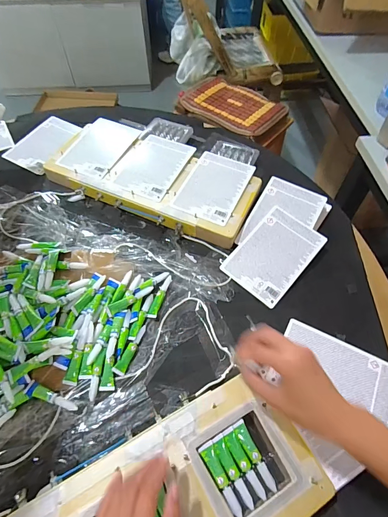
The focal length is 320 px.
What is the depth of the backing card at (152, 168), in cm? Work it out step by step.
Edge pixels: (110, 181), (195, 148)
True span ≈ 18.8 cm
Span in the image = √((195 - 110)² + (181 - 148)²) = 91 px
Distance from the camera = focal length · true span / span in the image = 320 · 18.8 / 91 = 66.1 cm
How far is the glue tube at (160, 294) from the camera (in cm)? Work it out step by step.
Edge pixels: (169, 275), (150, 318)
True span ≈ 8.0 cm
Span in the image = √((169 - 150)² + (318 - 275)²) = 47 px
Distance from the camera = focal length · true span / span in the image = 320 · 8.0 / 47 = 54.5 cm
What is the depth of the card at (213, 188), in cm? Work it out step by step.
Edge pixels: (229, 159), (196, 218)
True span ≈ 13.5 cm
Span in the image = √((229 - 196)² + (218 - 159)²) = 68 px
Distance from the camera = focal length · true span / span in the image = 320 · 13.5 / 68 = 63.5 cm
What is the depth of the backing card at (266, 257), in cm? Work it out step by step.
Edge pixels: (300, 221), (244, 289)
True span ≈ 15.8 cm
Span in the image = √((300 - 244)² + (289 - 221)²) = 88 px
Distance from the camera = focal length · true span / span in the image = 320 · 15.8 / 88 = 57.5 cm
